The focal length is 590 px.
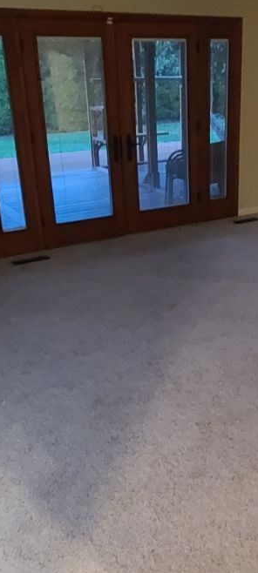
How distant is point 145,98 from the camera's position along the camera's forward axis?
18.2 ft

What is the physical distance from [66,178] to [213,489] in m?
3.77

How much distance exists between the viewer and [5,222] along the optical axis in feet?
17.2

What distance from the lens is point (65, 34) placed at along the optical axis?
510 cm

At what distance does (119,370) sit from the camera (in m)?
3.15

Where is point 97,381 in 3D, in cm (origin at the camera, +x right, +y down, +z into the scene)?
(-15, 49, 306)

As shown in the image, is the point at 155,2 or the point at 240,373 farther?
the point at 155,2

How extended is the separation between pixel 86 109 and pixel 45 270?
4.96 feet

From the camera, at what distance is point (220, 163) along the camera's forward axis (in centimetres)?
609

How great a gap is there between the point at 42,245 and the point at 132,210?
0.94m

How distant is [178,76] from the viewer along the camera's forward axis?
18.7ft

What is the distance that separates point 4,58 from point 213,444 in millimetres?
3719

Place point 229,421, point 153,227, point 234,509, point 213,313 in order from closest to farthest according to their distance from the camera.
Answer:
point 234,509 < point 229,421 < point 213,313 < point 153,227

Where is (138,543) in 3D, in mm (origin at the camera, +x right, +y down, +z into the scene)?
(33, 867, 1963)

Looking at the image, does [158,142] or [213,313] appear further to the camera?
[158,142]

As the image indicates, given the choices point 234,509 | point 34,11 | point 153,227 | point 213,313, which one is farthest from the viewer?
point 153,227

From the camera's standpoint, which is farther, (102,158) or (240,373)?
(102,158)

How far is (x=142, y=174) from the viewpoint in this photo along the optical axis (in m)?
5.74

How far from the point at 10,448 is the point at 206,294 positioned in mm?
1984

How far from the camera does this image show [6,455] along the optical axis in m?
2.52

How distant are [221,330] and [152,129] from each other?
276 centimetres

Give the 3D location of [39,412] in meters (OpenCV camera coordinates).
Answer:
(-0.41, 0.59, 2.82)

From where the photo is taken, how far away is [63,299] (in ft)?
13.8
